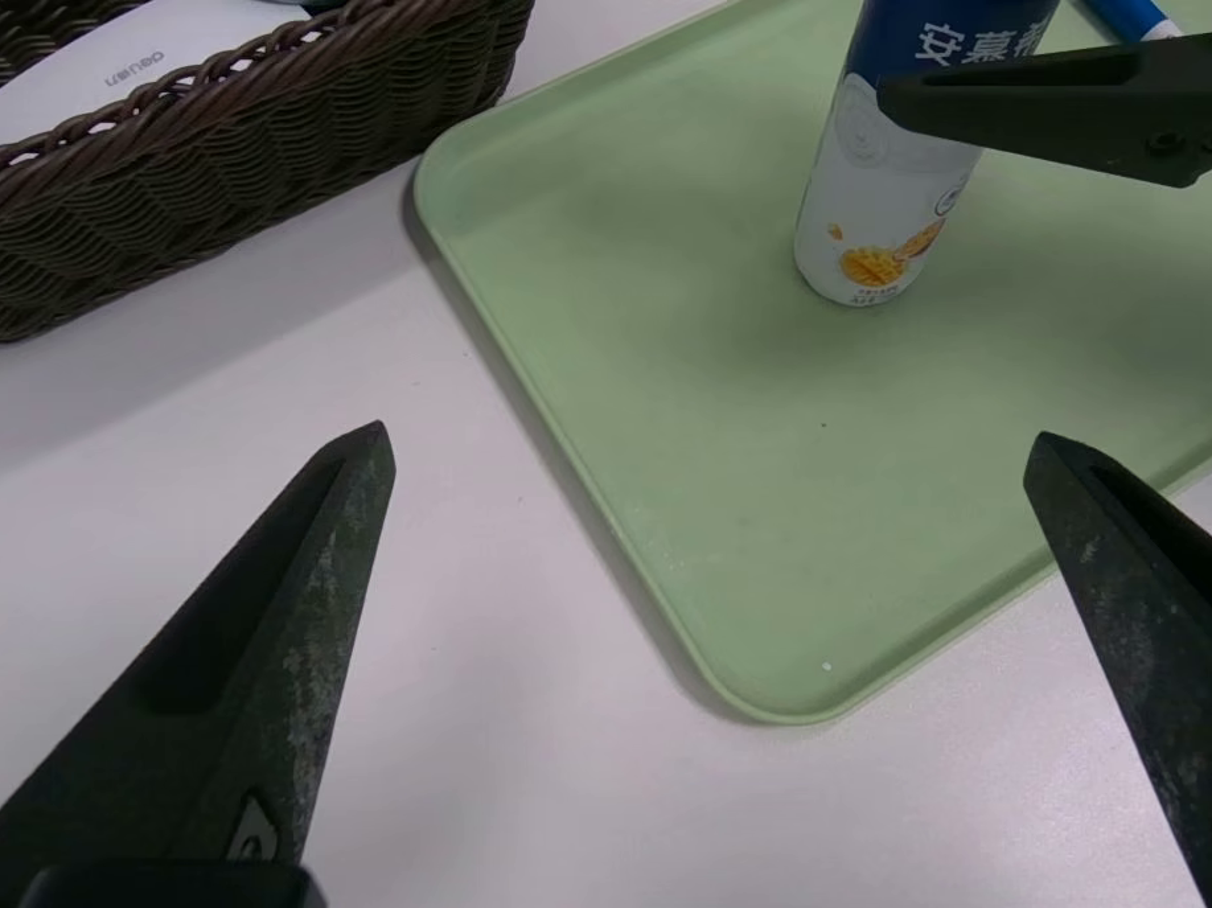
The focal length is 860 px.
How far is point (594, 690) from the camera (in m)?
0.285
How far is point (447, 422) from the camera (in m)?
0.317
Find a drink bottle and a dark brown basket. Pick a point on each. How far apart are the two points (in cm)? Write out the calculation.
Drink bottle: pixel (900, 160), depth ≈ 24.7 cm
Dark brown basket: pixel (127, 173), depth ≈ 25.8 cm
Offset across the image ≈ 23.3 cm
Depth offset = 25.8 - 24.7 = 1.1 cm
Straight-line distance = √(offset across the image² + depth offset²) = √(23.3² + 1.1²) = 23.3 cm
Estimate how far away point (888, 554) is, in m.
0.299
